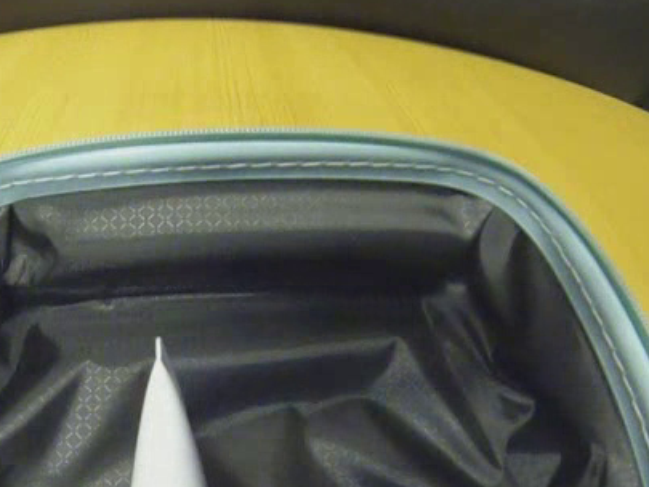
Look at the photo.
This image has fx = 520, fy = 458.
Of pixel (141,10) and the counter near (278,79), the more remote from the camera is pixel (141,10).
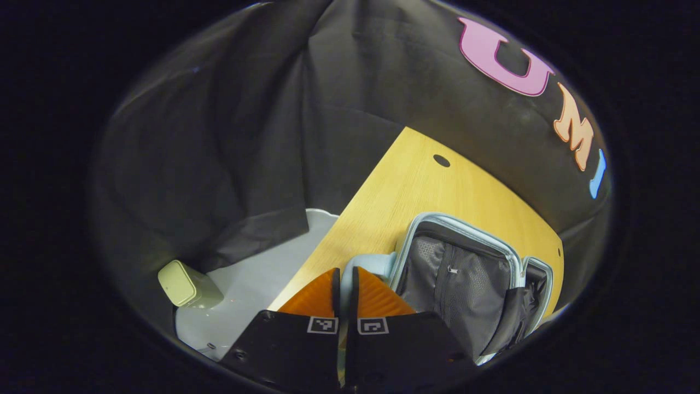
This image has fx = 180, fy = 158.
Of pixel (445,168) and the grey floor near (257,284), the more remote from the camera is the grey floor near (257,284).
